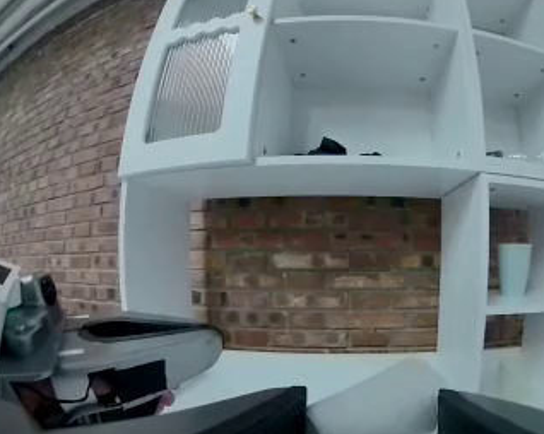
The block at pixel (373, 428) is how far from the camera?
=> It's roughly 6.8 centimetres from the lens.
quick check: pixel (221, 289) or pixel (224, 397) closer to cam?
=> Pixel (224, 397) sits closer.
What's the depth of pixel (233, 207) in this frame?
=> The camera is 83.5 centimetres from pixel (233, 207).
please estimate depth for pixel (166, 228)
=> It's 69.1 centimetres away.
